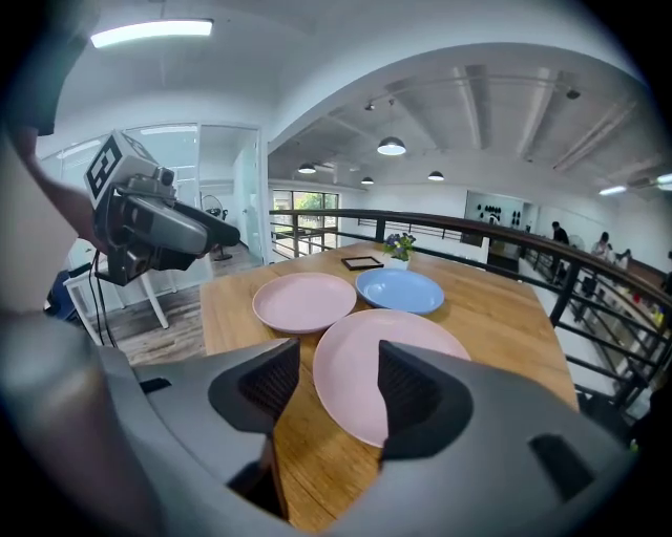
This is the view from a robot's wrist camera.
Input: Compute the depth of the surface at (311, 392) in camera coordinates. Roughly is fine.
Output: 0.2 metres
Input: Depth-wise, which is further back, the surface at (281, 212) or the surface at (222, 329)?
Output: the surface at (281, 212)
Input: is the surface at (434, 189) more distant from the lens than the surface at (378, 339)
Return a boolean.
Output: true
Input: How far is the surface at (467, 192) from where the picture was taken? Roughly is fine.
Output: 4.1 metres
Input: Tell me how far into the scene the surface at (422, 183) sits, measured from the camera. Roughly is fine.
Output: 4.8 metres
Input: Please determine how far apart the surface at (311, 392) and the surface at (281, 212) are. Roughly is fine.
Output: 2.4 metres
